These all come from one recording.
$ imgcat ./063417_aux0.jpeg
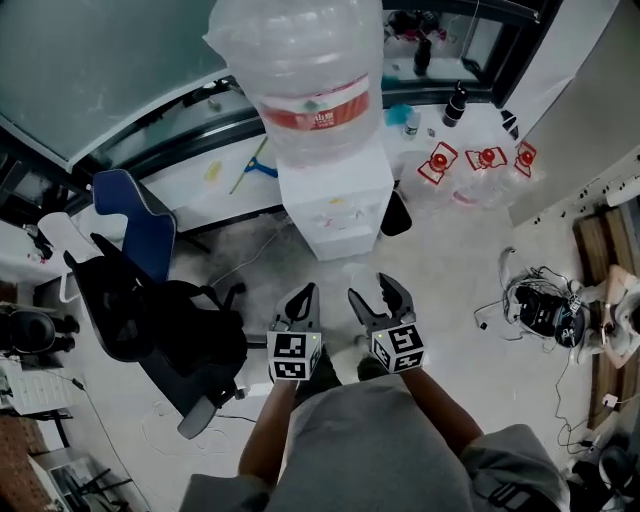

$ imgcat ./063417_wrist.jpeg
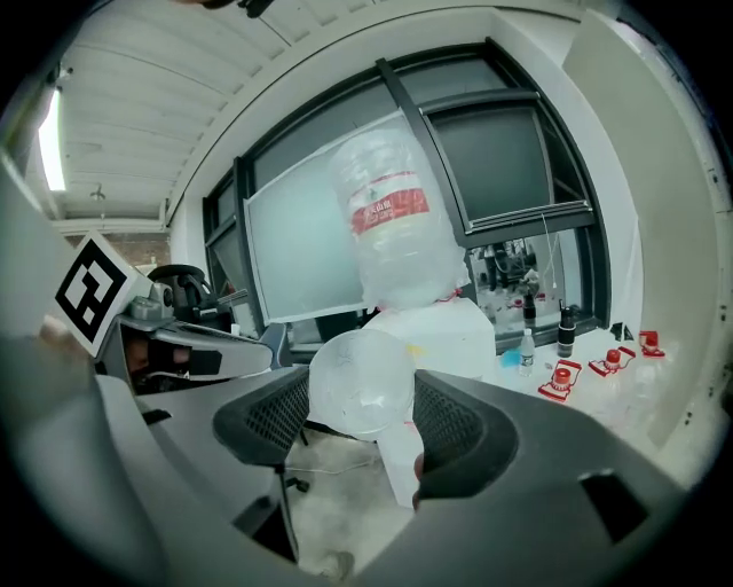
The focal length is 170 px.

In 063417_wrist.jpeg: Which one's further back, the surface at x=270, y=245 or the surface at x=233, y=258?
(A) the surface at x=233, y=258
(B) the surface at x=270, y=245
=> (A) the surface at x=233, y=258
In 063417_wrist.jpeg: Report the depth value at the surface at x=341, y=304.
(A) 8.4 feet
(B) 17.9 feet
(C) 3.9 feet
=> (C) 3.9 feet
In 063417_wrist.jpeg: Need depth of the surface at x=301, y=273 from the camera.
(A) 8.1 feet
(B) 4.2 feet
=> (B) 4.2 feet
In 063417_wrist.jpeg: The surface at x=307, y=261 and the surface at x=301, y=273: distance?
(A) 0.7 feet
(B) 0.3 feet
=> (B) 0.3 feet
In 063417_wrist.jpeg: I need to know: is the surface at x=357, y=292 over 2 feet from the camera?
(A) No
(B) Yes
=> (B) Yes
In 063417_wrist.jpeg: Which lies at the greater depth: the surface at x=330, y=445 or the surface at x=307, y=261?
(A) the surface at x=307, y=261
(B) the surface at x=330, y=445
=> (A) the surface at x=307, y=261
